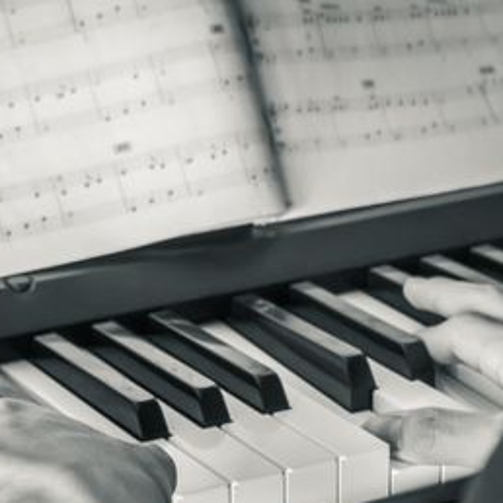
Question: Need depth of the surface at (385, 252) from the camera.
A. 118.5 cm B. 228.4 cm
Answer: A

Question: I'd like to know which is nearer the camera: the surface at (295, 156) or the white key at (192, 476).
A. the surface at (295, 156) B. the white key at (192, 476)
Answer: B

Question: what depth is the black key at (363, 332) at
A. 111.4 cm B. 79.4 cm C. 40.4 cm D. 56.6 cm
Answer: A

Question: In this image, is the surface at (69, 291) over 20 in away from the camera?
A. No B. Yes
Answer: B

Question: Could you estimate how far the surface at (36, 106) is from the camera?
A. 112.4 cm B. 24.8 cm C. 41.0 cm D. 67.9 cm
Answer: A

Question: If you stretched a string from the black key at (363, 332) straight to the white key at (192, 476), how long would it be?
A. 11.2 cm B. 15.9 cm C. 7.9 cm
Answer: B

